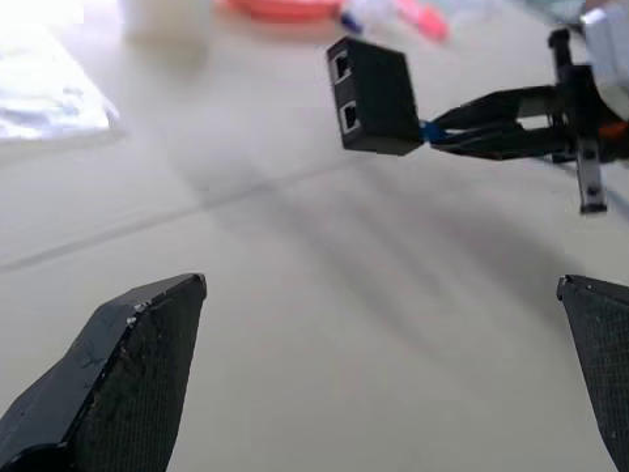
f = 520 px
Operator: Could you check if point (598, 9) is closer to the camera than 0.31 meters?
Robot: Yes
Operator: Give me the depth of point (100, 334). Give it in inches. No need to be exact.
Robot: 3 inches.
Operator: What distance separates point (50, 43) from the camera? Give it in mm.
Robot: The camera is 372 millimeters from point (50, 43).
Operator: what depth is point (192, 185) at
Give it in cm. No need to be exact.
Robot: Somewhere near 32 centimeters.
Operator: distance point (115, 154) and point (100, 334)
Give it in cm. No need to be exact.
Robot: It's about 27 centimeters.
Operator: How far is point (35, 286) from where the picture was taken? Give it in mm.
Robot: Looks like 245 millimeters.
